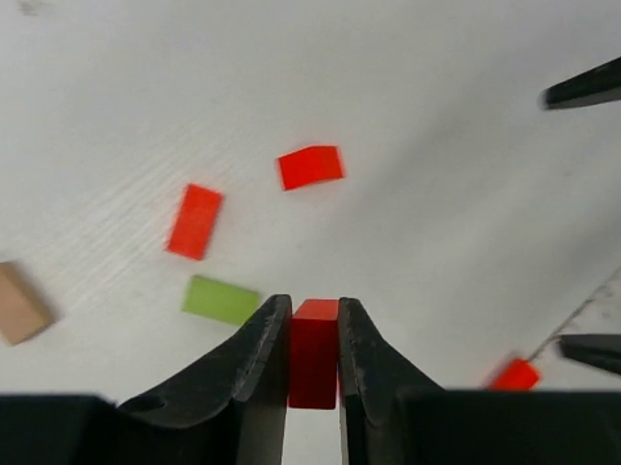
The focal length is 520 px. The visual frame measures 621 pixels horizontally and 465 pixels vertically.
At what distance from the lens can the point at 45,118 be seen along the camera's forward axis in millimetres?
359

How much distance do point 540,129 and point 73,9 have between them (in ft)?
1.185

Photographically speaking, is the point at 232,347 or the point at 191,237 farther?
the point at 191,237

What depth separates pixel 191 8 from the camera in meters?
0.375

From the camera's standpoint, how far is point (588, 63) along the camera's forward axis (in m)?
0.421

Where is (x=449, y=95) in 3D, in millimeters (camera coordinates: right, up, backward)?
(109, 108, -402)

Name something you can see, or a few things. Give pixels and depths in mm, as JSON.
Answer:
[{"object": "tan block", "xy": [5, 304], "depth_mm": 330}, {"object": "red block", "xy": [315, 355], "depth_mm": 132}]

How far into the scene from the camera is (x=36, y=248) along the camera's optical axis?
1.168 feet

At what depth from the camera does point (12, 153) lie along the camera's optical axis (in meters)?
0.356

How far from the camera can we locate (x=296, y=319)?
13.4 cm

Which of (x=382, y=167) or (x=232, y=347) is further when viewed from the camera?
(x=382, y=167)

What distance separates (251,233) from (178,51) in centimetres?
13.9

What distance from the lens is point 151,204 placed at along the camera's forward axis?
36.8 centimetres

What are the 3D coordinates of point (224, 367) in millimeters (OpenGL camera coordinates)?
(-15, -24, -91)

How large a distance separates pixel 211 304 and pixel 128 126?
137 mm

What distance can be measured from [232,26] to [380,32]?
11.2 cm

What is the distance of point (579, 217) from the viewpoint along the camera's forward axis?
417 mm
